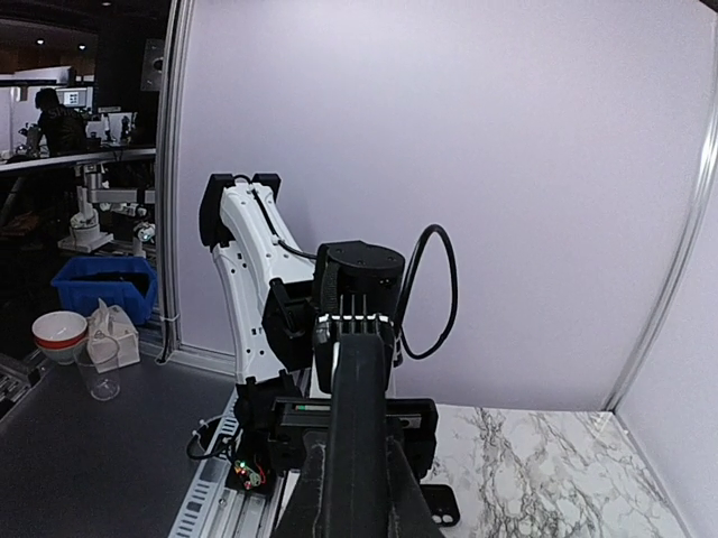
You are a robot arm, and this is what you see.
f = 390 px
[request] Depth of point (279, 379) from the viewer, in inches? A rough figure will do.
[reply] 20 in
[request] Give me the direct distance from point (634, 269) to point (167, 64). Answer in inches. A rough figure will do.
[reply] 38 in
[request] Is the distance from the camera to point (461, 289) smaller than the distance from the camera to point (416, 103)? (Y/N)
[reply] N
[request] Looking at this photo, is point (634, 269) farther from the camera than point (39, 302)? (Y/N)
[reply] N
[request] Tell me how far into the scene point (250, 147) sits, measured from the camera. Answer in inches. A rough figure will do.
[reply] 24 in
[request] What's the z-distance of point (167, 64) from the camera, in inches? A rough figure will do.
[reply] 21 in
